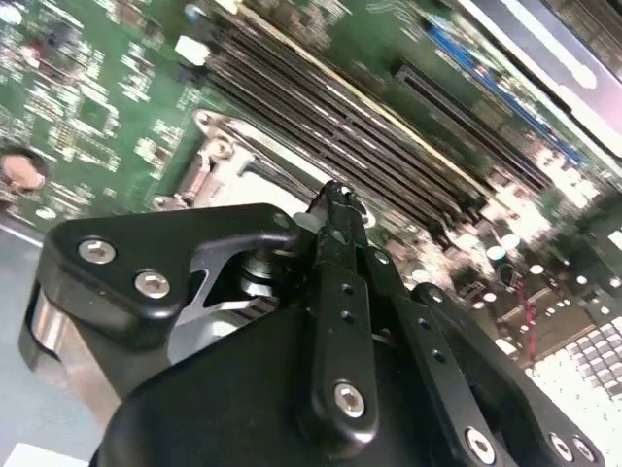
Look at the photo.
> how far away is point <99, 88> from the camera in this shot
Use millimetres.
173 millimetres
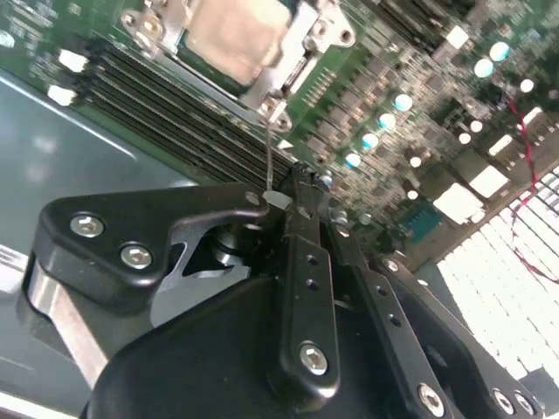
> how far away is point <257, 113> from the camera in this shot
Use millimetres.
194 millimetres
